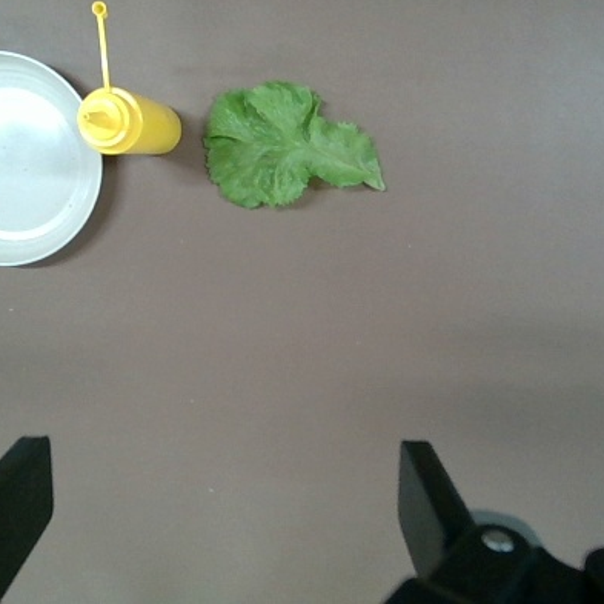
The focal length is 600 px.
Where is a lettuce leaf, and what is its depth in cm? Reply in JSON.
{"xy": [271, 142], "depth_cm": 54.6}
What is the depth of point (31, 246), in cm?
56.7
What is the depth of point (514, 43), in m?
0.535
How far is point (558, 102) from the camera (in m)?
0.538
